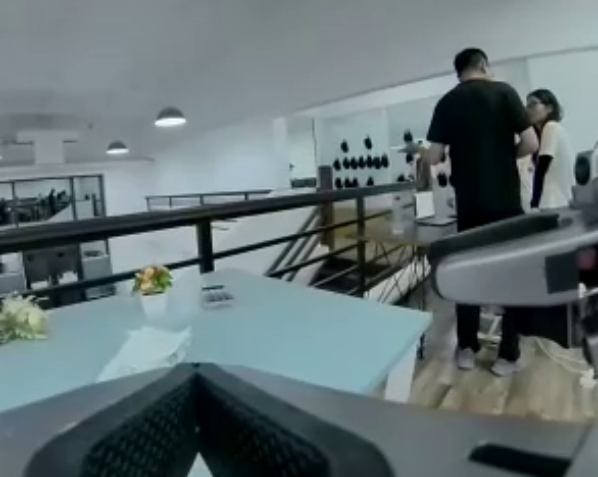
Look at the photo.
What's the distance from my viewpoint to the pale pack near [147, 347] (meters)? It's roughly 0.50 m from the lens.
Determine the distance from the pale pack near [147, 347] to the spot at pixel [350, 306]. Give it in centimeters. approx 55 cm
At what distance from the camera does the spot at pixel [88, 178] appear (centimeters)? 538 cm.
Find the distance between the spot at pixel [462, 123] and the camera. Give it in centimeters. I'd say 156 cm.
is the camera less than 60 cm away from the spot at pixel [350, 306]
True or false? False
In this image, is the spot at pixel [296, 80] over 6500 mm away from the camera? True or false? False
